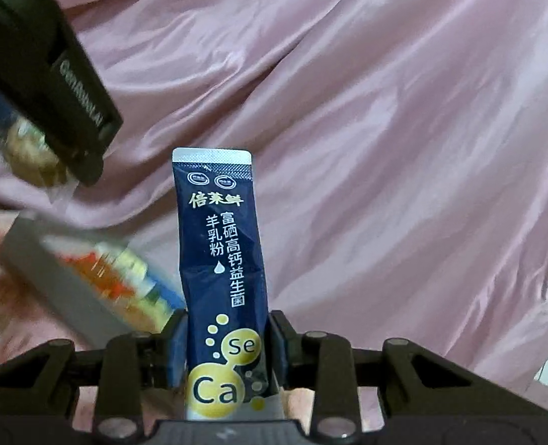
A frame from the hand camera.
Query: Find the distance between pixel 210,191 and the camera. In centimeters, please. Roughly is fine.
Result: About 16 centimeters
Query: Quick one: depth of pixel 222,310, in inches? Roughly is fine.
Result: About 5 inches
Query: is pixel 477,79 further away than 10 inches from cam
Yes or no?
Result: Yes
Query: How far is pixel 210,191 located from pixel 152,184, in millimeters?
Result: About 316 millimeters
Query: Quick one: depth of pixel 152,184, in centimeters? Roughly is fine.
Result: About 45 centimeters
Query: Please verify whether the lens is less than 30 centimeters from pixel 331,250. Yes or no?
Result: No
